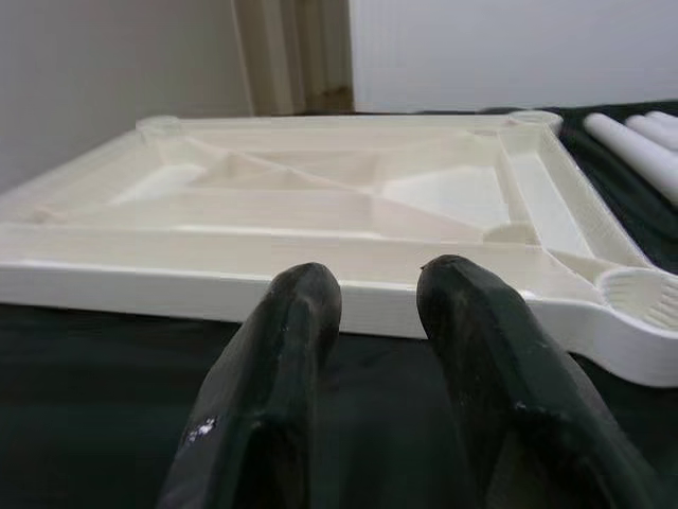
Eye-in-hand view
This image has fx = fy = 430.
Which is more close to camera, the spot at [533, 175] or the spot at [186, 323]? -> the spot at [186, 323]
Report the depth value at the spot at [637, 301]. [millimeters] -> approx. 195 mm
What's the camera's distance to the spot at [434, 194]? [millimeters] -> approx. 352 mm
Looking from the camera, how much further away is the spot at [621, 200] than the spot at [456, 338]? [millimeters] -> approx. 263 mm
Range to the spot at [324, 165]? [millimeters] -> approx. 383 mm
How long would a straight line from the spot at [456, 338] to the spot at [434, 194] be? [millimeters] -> approx. 287 mm
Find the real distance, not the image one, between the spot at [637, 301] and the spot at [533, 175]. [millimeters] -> approx. 187 mm
